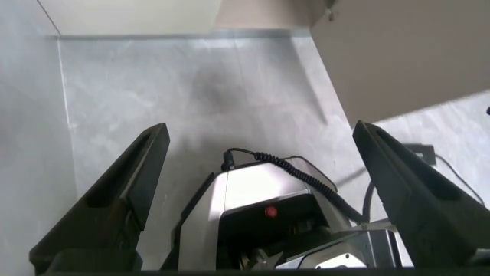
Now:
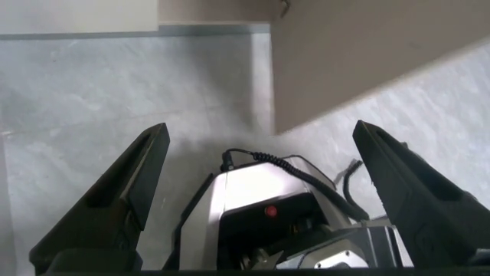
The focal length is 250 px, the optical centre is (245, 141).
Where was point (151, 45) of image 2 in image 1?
[200, 47]
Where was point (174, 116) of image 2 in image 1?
[219, 115]
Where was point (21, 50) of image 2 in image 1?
[85, 50]
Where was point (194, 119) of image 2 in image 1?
[237, 118]
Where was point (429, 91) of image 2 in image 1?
hidden
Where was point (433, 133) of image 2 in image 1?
[456, 137]
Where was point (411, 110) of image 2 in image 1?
[435, 114]
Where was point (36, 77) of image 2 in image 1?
[97, 75]
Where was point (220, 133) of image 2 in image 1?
[261, 131]
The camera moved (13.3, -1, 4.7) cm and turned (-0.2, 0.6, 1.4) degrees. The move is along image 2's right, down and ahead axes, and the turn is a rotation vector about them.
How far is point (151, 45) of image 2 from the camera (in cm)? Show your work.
In image 1: (200, 47)
Lens distortion: small
Corrected for the turn = (200, 47) rotated by (0.2, -0.6, -1.4) degrees = (195, 47)
Disparity in x = 195 - 151 = 44 px
Pixels from centre = 195 - 245 = -50 px
Depth = (focal length * move right - pixels from centre * move ahead) / disparity = (250 * 13.3 - (-50) * 4.7) / 44 = (3325 - (-235)) / 44 = 3560 / 44 = 80.9 cm
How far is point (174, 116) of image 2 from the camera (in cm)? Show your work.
In image 1: (219, 115)
Lens distortion: small
Corrected for the turn = (219, 115) rotated by (0.2, -0.6, -1.4) degrees = (216, 115)
Disparity in x = 216 - 174 = 42 px
Pixels from centre = 216 - 245 = -29 px
Depth = (focal length * move right - pixels from centre * move ahead) / disparity = (250 * 13.3 - (-29) * 4.7) / 42 = (3325 - (-136.3)) / 42 = 3461.3 / 42 = 82.4 cm
